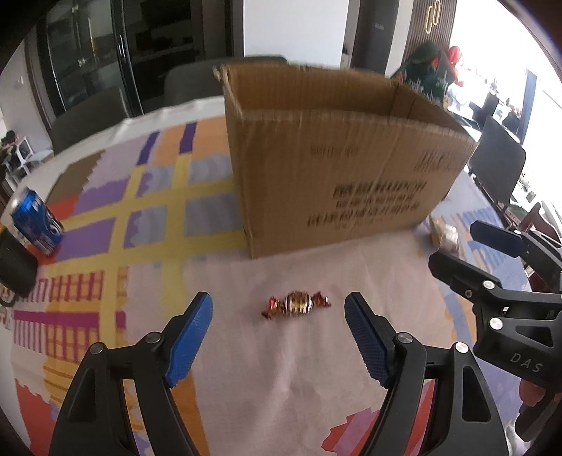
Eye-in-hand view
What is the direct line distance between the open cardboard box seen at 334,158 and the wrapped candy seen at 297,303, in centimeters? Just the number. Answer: 12
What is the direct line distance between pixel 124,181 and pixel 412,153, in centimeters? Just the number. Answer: 40
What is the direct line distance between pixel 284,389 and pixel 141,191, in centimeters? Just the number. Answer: 32
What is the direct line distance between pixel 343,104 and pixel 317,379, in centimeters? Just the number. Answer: 31
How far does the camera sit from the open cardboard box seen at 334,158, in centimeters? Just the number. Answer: 12
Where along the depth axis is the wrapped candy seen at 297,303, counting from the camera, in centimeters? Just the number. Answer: 18
